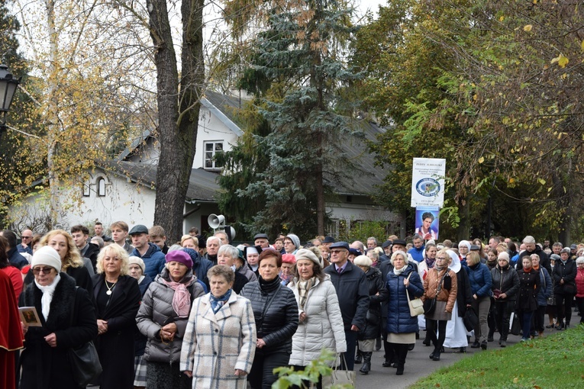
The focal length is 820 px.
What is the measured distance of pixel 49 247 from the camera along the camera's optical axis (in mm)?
7160

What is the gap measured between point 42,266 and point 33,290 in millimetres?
244

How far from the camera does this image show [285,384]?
296 cm

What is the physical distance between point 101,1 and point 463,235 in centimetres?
2349

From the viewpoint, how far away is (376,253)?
16547 millimetres

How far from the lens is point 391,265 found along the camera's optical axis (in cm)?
1433

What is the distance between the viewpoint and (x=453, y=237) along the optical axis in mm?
42781

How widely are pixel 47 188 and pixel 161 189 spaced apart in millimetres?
12532

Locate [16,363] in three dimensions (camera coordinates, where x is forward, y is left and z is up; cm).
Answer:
(746, 250, -153)

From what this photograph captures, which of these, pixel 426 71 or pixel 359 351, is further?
pixel 426 71

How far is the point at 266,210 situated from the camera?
105ft

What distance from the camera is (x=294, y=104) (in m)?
30.9

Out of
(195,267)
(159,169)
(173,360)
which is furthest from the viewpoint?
(159,169)

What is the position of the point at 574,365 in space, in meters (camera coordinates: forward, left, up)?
(13.31, -4.57, -2.77)

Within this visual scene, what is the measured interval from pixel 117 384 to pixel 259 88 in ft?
85.0

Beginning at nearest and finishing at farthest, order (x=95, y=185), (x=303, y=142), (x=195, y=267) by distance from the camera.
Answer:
(x=195, y=267)
(x=303, y=142)
(x=95, y=185)

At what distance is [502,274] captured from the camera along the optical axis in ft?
57.6

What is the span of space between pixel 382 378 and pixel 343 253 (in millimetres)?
2857

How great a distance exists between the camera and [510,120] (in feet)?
39.4

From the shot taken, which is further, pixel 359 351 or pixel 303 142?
pixel 303 142

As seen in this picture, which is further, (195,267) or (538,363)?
(538,363)

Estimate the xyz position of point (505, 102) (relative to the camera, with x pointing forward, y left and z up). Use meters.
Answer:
(12.03, -3.13, 1.35)

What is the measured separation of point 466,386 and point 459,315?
478 cm
